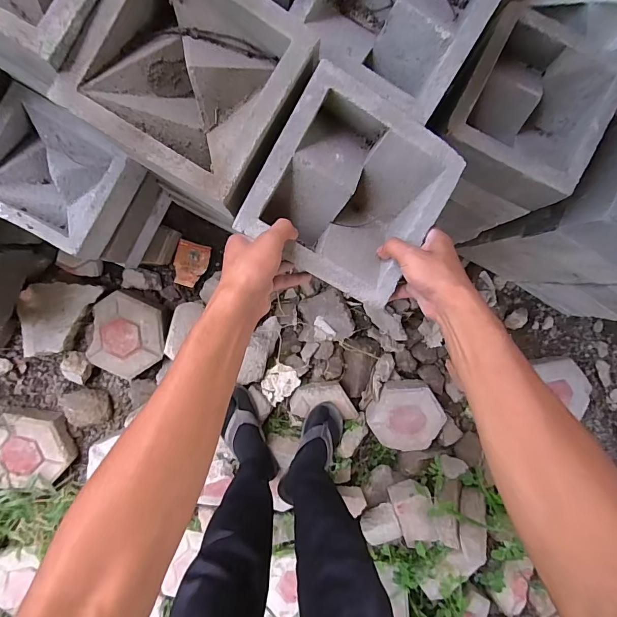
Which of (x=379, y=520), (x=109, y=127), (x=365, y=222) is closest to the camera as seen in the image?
(x=109, y=127)

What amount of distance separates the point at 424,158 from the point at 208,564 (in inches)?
26.14

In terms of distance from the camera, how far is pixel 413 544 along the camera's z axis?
1132 millimetres

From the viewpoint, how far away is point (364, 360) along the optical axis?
3.471 ft

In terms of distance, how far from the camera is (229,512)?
743mm

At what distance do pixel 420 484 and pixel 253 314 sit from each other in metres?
0.94

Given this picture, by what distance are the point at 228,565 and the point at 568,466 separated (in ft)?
1.75

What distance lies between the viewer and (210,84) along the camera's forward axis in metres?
0.41

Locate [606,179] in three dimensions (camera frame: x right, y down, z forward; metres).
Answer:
(0.470, -0.204, 0.608)

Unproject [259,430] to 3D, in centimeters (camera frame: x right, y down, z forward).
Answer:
(-12.3, 30.9, 98.0)

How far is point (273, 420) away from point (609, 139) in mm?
932

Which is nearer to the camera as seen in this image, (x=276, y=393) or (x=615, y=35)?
(x=615, y=35)

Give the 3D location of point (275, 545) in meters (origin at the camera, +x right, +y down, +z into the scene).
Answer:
(-0.095, 0.675, 1.102)

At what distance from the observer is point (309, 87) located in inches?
15.91

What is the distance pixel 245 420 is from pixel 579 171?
817mm

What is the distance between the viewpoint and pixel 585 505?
260mm

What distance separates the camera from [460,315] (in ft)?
1.22

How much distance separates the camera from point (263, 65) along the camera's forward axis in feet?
1.42

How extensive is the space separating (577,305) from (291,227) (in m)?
0.92

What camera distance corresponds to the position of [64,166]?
0.65 m

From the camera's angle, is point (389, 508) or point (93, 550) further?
point (389, 508)

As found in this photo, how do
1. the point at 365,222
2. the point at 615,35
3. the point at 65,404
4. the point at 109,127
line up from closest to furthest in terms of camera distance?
the point at 109,127
the point at 365,222
the point at 615,35
the point at 65,404
